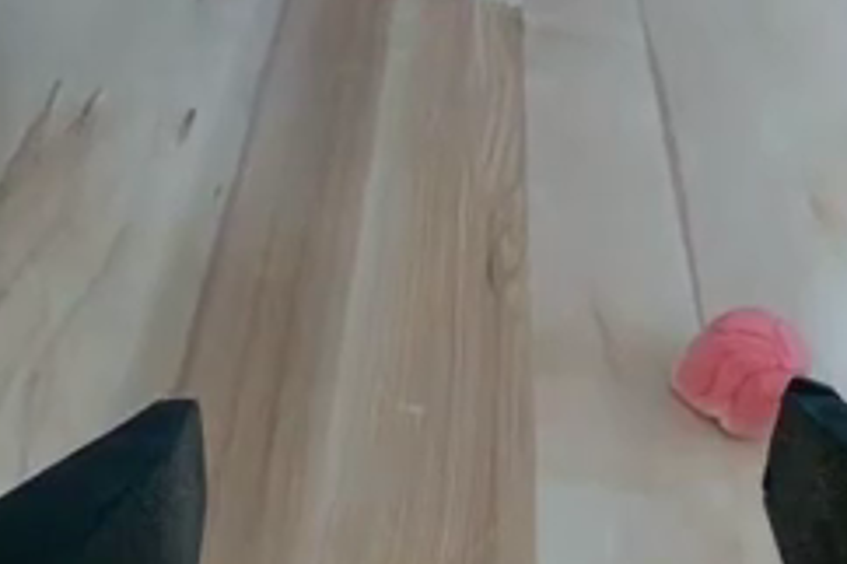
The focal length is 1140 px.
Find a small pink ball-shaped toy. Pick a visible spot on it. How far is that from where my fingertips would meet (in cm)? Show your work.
Where the fingertips would meet: pixel (481, 445), depth ≈ 11.0 cm
Small pink ball-shaped toy: pixel (740, 362), depth ≈ 25.3 cm
Ahead = object depth − fingertip depth = 25.3 − 11.0 = 14.3 cm
Right of the fingertips ≈ 7.1 cm
Down from the fingertips ≈ 0.7 cm
Distance = √(ahead² + right² + down²) = √(14.3² + 7.1² + 0.7²) = 16.0 cm
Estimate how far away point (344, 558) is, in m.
0.215
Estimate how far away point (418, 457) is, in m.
0.237
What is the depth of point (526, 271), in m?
0.288
